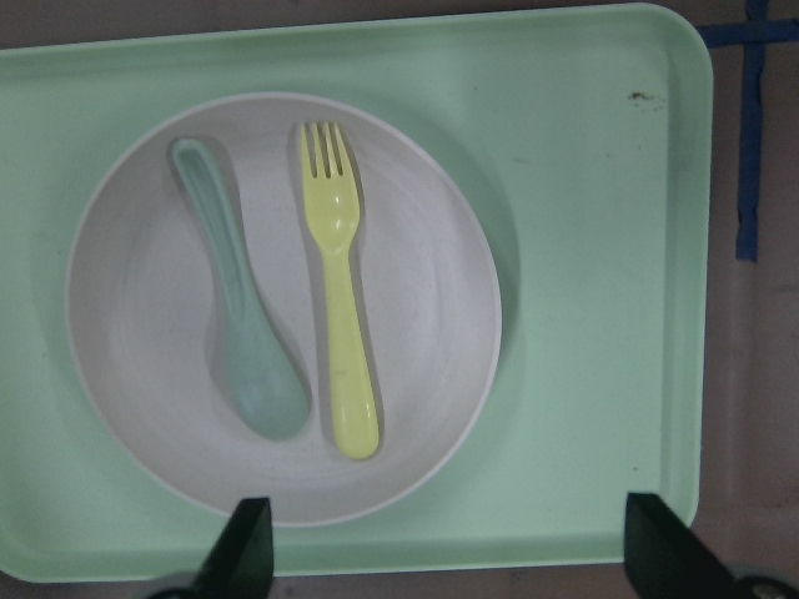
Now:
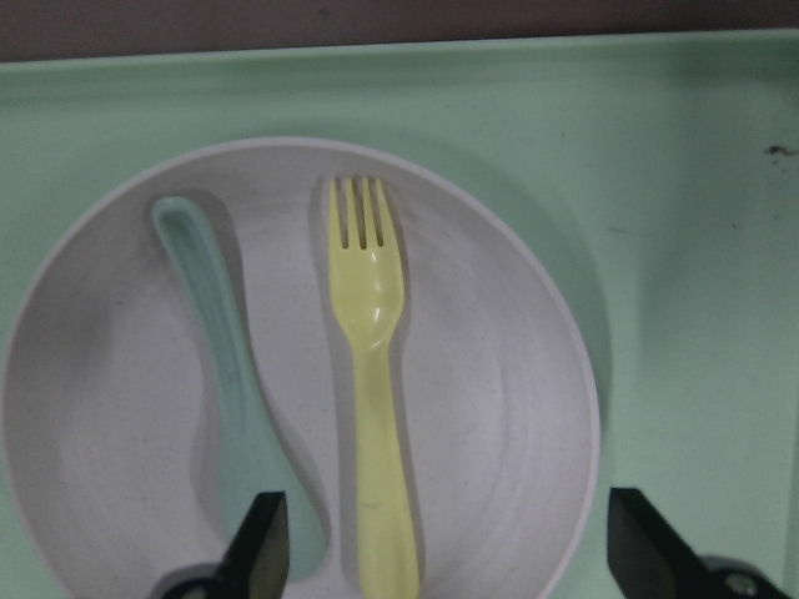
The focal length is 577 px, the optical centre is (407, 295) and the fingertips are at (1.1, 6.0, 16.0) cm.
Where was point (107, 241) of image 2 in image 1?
[140, 175]
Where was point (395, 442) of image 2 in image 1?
[356, 326]
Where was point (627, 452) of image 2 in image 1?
[535, 334]
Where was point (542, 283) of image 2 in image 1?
[456, 198]
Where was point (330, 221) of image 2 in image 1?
[302, 157]
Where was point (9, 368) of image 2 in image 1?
[71, 276]
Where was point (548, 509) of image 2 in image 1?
[470, 373]
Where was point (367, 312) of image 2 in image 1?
[332, 226]
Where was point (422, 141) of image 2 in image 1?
[370, 95]
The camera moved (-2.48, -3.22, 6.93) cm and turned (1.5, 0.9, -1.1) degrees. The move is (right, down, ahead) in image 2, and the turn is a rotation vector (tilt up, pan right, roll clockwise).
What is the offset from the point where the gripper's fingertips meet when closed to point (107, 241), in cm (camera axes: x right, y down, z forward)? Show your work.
In image 1: (140, 175)
Lens distortion: small
With the camera's turn undone = (140, 175) rotated by (-1.5, -0.9, 1.1) degrees = (133, 185)
Disparity in y = 185 - 241 = -56 px
Pixels from centre = 185 - 295 = -110 px
Depth = (focal length * move down - pixels from centre * move ahead) / disparity = (577 * (-3.22) - (-110) * 6.93) / (-56) = (-1857.94 - (-762.3)) / (-56) = -1095.64 / (-56) = 19.6 cm
Right of the camera = (x - centre x) * depth / focal length = (107 - 407) * 19.6 / 577 = -10.2 cm
Down from the camera = (y - centre y) * depth / focal length = (241 - 295) * 19.6 / 577 = -1.8 cm
From the fingertips = (right, down, depth) - fingertips = (-10.2, -1.8, 19.6) - (1.1, 6.0, 16.0) = (-11.3, -7.8, 3.6) cm
Between the fingers? no
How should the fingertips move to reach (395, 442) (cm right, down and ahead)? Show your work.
In image 1: (356, 326)
Lens distortion: small
With the camera's turn undone = (356, 326) rotated by (-1.5, -0.9, 1.1) degrees = (346, 340)
Disparity in y = 340 - 442 = -102 px
Pixels from centre = 340 - 295 = 45 px
Depth = (focal length * move down - pixels from centre * move ahead) / disparity = (577 * (-3.22) - 45 * 6.93) / (-102) = (-1857.94 - 311.85) / (-102) = -2169.79 / (-102) = 21.3 cm
Right of the camera = (x - centre x) * depth / focal length = (395 - 407) * 21.3 / 577 = -0.4 cm
Down from the camera = (y - centre y) * depth / focal length = (442 - 295) * 21.3 / 577 = 5.4 cm
From the fingertips = (right, down, depth) - fingertips = (-0.4, 5.4, 21.3) - (1.1, 6.0, 16.0) = (-1.5, -0.6, 5.3) cm
Between the fingers? no
